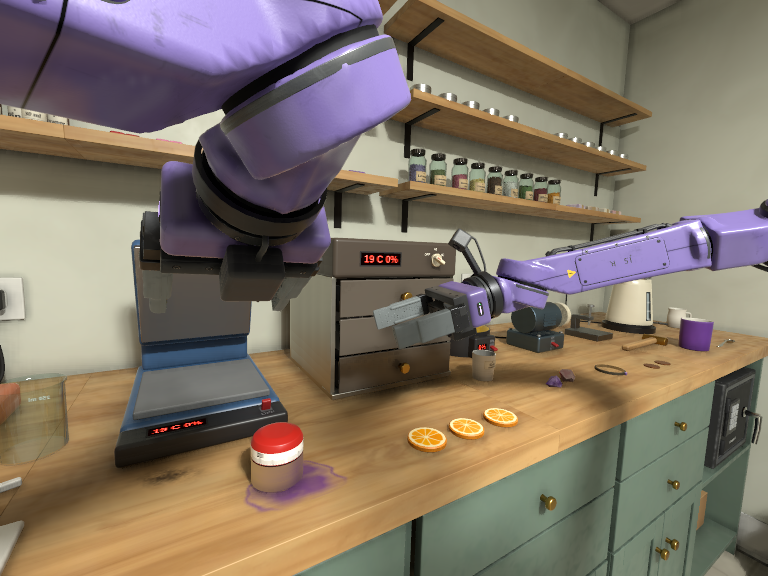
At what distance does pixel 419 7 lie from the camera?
925 millimetres

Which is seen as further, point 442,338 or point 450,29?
point 450,29

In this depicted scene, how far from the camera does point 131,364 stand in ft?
2.629

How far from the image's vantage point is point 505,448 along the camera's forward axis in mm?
512

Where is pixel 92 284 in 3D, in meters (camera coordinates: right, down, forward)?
(-0.633, -0.008, 0.750)

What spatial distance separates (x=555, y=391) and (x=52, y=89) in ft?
2.731

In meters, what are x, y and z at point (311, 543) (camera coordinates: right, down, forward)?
(-0.074, 0.260, 0.352)

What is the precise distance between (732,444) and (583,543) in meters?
1.055

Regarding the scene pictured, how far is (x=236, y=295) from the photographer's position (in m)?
0.211

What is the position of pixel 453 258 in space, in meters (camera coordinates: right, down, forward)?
(0.156, -0.066, 0.775)

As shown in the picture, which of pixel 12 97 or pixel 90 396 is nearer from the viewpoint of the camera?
pixel 12 97

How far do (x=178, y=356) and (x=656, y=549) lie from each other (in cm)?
126.5

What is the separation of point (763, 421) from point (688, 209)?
90.9 cm

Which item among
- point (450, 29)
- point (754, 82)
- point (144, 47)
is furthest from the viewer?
point (754, 82)

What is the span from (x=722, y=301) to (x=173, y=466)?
199.0 centimetres

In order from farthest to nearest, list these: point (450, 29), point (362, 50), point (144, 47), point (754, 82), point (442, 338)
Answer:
point (754, 82) > point (450, 29) > point (442, 338) > point (362, 50) > point (144, 47)

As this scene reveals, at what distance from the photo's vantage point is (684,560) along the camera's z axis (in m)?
1.045

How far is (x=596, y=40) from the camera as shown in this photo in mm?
1591

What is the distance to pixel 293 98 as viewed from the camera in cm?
11.5

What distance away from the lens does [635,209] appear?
1725 millimetres

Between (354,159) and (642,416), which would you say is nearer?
(642,416)

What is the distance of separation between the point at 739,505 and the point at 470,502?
166.7cm

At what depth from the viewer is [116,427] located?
0.538 meters
